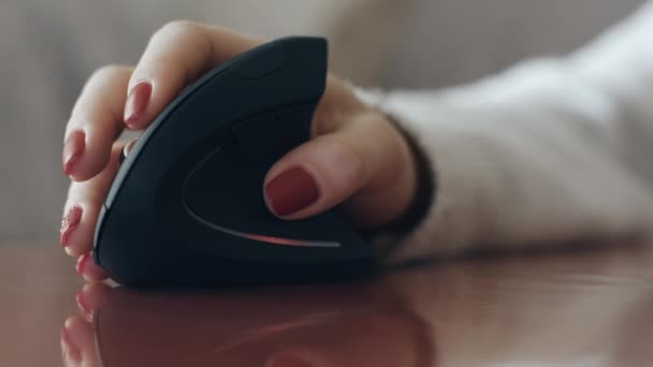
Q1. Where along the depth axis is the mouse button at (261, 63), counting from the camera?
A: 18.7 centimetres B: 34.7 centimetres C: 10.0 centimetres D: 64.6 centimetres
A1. B

